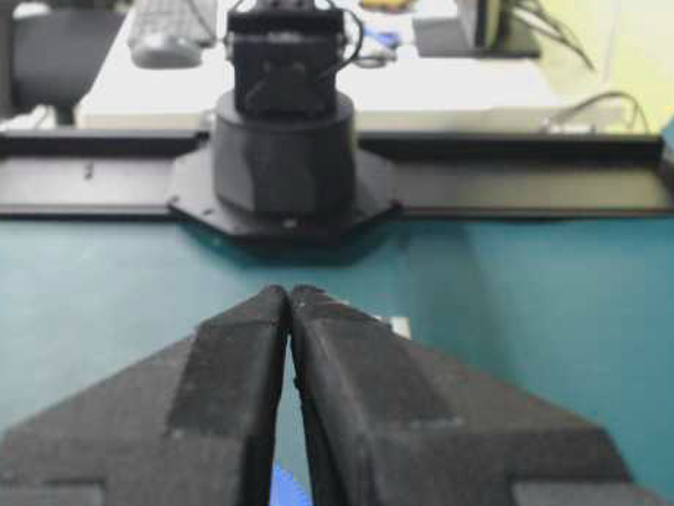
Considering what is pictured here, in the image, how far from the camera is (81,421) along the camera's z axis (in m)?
0.096

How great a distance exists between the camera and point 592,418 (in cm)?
55.4

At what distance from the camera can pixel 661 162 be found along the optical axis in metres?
0.892

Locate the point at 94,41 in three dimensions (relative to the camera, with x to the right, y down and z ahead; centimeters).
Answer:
(-48.2, -42.0, 188.6)

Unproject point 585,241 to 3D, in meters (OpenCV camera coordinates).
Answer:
(0.195, -0.009, 0.761)

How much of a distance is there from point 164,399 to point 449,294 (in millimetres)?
586

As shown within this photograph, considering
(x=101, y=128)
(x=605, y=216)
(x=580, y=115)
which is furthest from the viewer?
(x=580, y=115)

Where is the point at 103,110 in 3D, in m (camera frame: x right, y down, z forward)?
(-0.239, -0.146, 0.970)

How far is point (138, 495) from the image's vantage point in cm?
8.2

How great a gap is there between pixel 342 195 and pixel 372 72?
16.78 inches

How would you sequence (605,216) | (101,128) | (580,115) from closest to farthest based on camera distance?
(605,216) < (101,128) < (580,115)

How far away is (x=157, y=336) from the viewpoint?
0.597 meters

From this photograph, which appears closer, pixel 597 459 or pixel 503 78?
pixel 597 459

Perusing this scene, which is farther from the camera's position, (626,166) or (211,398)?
(626,166)

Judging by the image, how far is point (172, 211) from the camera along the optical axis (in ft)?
2.447

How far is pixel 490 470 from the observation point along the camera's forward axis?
0.286ft

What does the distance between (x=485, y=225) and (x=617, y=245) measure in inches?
4.02

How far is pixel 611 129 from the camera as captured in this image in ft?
3.455

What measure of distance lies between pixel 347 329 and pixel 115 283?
22.22 inches

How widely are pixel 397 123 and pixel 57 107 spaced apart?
1.015 m

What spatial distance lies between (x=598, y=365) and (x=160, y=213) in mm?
350

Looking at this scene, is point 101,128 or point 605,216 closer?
point 605,216

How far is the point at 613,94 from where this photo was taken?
3.592ft
